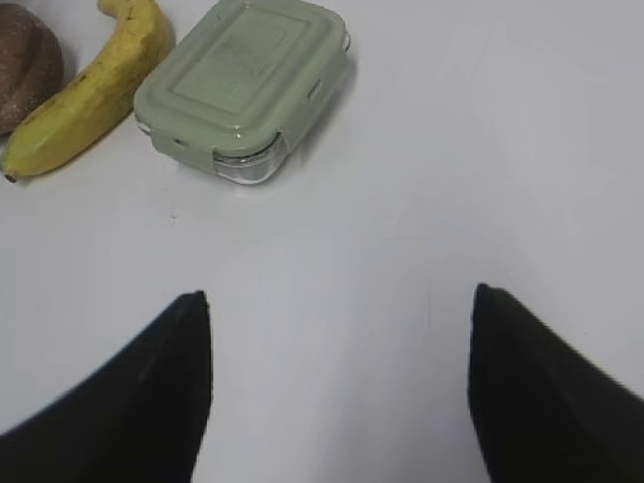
Query: I'd like to know the distance between point (582, 122) and point (224, 74). Report lengths in cm.
Result: 24.3 cm
Query: I'd like to know the distance between point (487, 120) and point (153, 36). Report lengths in cm.
Result: 25.1 cm
Query: I'd like to know the distance between point (224, 277) and point (219, 389). Report lengths in cm.
Result: 6.8 cm
